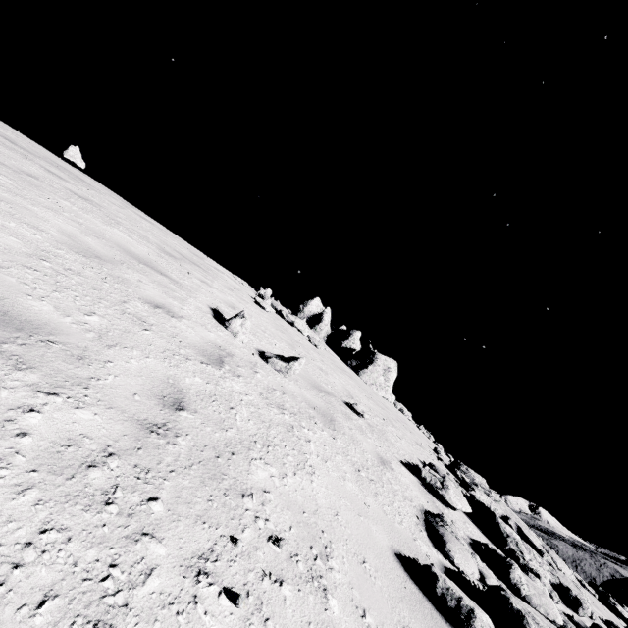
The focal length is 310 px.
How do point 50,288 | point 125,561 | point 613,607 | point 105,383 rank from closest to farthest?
point 125,561 < point 105,383 < point 50,288 < point 613,607

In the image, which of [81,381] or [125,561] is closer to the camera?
[125,561]

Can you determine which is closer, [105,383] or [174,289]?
[105,383]

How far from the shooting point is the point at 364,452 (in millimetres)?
4840

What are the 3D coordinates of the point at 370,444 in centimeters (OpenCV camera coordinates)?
(100, 231, 554)

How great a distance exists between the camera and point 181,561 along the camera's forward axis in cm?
138

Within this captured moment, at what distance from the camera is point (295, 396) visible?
4.94 meters

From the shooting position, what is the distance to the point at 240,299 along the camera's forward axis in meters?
10.4

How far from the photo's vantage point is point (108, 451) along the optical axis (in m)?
1.63

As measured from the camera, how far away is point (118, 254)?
16.6 feet

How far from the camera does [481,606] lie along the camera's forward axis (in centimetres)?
300

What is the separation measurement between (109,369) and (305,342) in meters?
10.9

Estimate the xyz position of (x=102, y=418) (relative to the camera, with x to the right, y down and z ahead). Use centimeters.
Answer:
(-121, 60, 180)

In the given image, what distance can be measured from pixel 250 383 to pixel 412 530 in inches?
98.2

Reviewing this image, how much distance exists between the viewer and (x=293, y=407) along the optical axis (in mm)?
4398

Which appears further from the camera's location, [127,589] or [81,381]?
[81,381]

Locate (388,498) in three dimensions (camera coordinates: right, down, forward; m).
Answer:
(0.90, 2.24, 3.80)

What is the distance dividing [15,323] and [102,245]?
3404 millimetres

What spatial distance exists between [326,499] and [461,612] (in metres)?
1.25

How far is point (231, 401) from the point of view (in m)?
3.17

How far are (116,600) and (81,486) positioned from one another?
49cm

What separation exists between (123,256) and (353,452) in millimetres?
4767

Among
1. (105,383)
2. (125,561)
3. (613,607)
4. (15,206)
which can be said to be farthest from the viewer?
(613,607)
